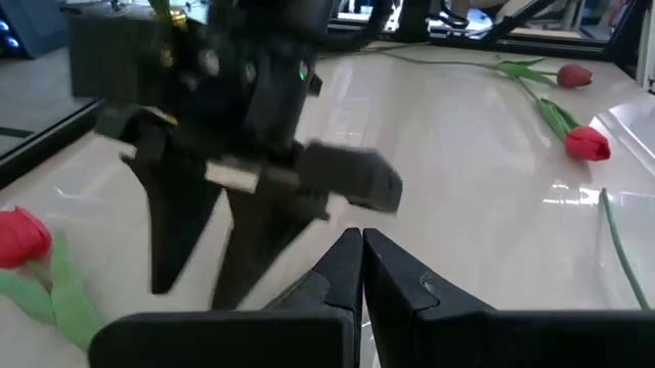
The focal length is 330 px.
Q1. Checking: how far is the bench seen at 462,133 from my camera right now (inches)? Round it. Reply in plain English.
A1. About 16 in.

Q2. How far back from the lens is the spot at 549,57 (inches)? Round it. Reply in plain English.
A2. It's about 24 in away.

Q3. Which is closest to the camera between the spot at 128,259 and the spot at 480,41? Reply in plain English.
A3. The spot at 128,259 is closer to the camera.

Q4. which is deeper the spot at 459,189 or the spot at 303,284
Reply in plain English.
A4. The spot at 459,189 is further away.

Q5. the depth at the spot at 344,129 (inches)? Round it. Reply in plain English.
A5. Depth: 16 in.

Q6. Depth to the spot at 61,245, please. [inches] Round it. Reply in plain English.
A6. The camera is 10 in from the spot at 61,245.

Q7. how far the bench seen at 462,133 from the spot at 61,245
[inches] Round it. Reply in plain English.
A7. About 16 in.

